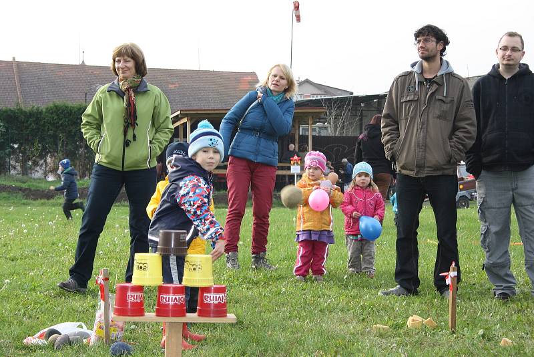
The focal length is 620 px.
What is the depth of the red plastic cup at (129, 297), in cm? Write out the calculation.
Edges: (128, 282), (128, 316)
Physical size ≈ 17.5 cm
Size in the image = 316 − 282 = 34 px
Depth = focal length × physical size ÷ size in the image = 620 × 17.5 ÷ 34 = 319.1 cm
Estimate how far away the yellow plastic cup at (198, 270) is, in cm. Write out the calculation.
Edges: (197, 254), (197, 287)
Physical size ≈ 17.7 cm
Size in the image = 287 − 254 = 33 px
Depth = focal length × physical size ÷ size in the image = 620 × 17.7 ÷ 33 = 332.5 cm
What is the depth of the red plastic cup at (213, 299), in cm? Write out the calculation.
Edges: (214, 284), (214, 317)
Physical size ≈ 17.4 cm
Size in the image = 317 − 284 = 33 px
Depth = focal length × physical size ÷ size in the image = 620 × 17.4 ÷ 33 = 326.9 cm
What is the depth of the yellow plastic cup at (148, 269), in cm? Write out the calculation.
Edges: (146, 252), (146, 286)
Physical size ≈ 17.9 cm
Size in the image = 286 − 252 = 34 px
Depth = focal length × physical size ÷ size in the image = 620 × 17.9 ÷ 34 = 326.4 cm
